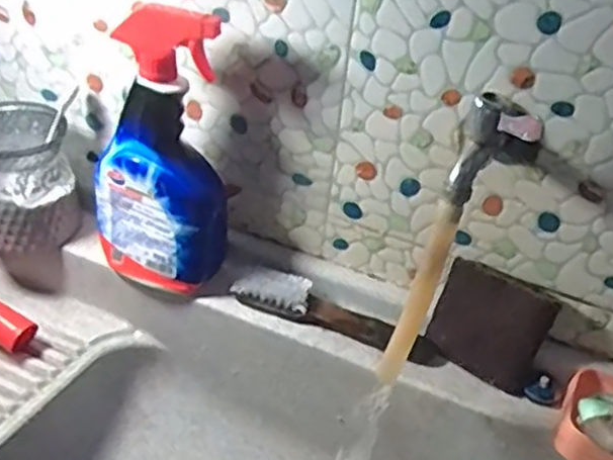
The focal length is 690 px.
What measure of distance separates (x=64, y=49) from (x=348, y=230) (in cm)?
33.7

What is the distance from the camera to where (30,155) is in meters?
0.654

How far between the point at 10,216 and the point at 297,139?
29.3 cm

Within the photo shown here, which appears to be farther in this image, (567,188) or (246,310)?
(246,310)

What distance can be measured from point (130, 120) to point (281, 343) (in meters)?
0.254

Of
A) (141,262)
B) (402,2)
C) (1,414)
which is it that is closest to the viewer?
(402,2)

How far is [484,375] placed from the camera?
62.9 centimetres

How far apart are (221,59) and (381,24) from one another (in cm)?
15.5

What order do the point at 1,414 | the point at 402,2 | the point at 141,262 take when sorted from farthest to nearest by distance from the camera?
the point at 141,262
the point at 1,414
the point at 402,2

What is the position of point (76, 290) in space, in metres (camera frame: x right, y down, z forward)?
(-0.249, 0.066, 0.753)

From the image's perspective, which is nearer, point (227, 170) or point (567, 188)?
point (567, 188)

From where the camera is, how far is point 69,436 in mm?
671

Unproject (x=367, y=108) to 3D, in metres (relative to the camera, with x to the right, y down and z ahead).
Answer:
(0.053, -0.104, 0.592)

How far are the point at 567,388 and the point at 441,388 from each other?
4.37 inches

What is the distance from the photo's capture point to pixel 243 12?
594 millimetres

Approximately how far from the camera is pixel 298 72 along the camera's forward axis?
60.3 cm

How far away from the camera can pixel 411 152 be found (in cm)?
59.8

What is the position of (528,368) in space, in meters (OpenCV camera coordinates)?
(0.201, 0.126, 0.616)

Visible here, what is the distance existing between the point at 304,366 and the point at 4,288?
341 millimetres

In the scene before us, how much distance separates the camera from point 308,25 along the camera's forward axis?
577 mm

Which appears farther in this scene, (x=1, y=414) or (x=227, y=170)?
(x=227, y=170)

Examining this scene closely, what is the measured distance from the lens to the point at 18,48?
2.337 feet

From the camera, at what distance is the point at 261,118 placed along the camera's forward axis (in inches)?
25.33
